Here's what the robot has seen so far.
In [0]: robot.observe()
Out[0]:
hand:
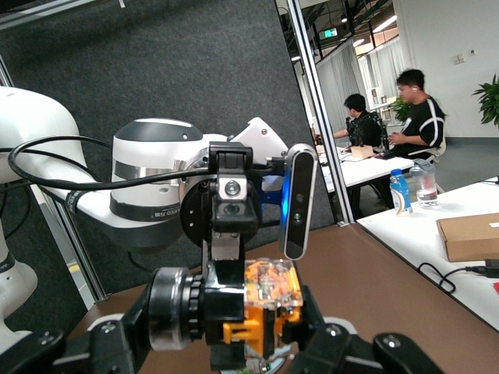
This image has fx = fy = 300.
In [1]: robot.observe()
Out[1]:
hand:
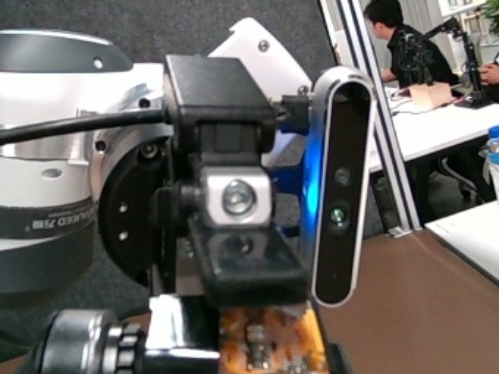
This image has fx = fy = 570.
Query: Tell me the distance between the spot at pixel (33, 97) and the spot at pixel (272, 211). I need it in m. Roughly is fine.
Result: Roughly 0.18 m.
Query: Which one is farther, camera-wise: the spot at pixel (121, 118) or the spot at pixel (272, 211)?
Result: The spot at pixel (121, 118).
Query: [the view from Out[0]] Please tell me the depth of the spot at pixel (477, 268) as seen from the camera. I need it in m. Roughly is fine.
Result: Roughly 0.79 m.
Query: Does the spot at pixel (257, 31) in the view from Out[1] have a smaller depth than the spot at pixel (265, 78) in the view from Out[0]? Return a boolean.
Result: True
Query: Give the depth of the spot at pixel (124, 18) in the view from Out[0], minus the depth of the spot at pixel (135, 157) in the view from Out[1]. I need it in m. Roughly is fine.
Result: 0.98 m.
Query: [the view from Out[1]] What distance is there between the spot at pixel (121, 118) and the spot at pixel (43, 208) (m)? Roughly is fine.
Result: Roughly 0.11 m.
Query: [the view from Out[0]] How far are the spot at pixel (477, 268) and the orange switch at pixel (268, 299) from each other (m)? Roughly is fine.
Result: Roughly 0.90 m.
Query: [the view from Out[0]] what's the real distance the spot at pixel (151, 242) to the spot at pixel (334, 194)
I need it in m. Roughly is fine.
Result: Roughly 1.16 m.
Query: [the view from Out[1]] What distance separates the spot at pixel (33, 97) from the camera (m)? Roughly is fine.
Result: Roughly 0.27 m.
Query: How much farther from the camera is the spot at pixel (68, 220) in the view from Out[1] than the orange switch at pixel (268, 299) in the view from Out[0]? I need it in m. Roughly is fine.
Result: 0.19 m.
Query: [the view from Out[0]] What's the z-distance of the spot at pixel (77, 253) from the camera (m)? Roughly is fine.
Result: Roughly 1.29 m.
